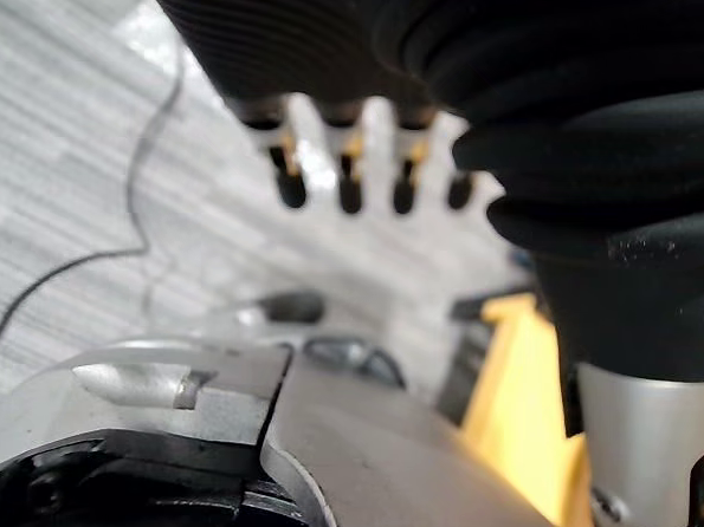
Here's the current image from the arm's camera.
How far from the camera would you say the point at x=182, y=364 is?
14.9 centimeters

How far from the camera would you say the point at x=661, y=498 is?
7.2 centimeters

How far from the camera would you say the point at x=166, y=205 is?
55.4 centimeters

